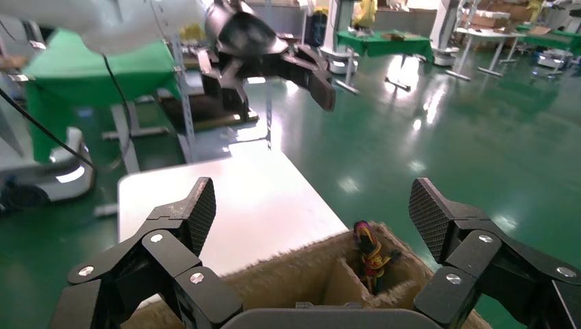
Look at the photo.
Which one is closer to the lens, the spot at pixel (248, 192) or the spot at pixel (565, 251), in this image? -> The spot at pixel (248, 192), I think.
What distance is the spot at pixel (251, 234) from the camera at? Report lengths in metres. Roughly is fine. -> It's 0.78 m away.
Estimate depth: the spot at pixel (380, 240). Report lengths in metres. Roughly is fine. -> It's 0.45 m away.
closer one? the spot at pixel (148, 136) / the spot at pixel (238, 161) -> The spot at pixel (238, 161) is closest.
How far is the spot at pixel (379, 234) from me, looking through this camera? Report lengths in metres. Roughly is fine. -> Looks like 0.45 m.
